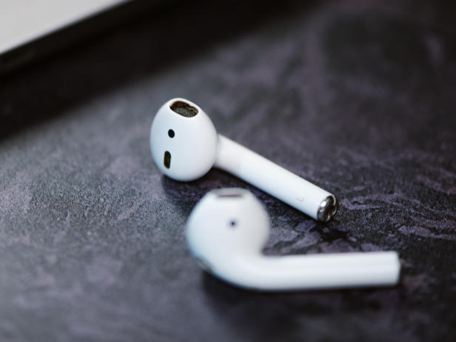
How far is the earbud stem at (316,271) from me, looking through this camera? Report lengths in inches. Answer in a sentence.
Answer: The picture puts the earbud stem at (316,271) at a depth of 8.6 inches.
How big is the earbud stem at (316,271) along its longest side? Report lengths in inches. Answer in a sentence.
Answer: The longest side of the earbud stem at (316,271) is approximately 1.3 inches.
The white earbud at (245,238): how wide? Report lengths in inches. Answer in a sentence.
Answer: Side to side, the width of the white earbud at (245,238) is about 0.6 inches.
